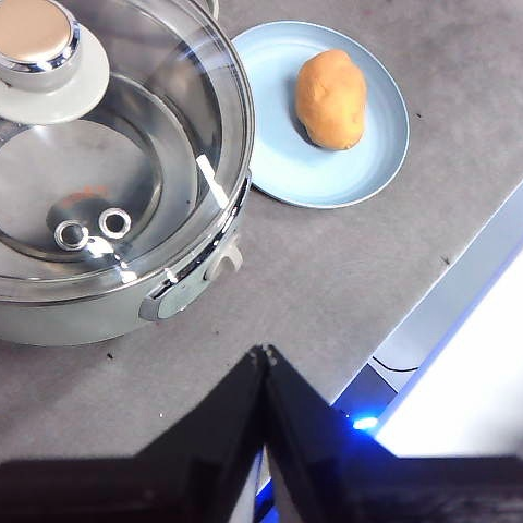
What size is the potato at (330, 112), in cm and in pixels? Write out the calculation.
Physical size ≈ 8.7 cm
Opposite edges: (330, 50), (330, 148)
Apparent size = 148 − 50 = 98 px
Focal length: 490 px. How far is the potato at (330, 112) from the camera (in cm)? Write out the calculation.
Depth = focal length × physical size / apparent size = 490 × 8.7 / 98 = 43.5 cm
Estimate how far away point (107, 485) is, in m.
0.054
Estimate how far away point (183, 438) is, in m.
0.084
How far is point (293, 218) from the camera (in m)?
0.452
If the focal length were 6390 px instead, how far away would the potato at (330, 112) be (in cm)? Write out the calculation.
Depth = focal length × physical size / apparent size = 6390 × 8.7 / 98 = 567.3 cm
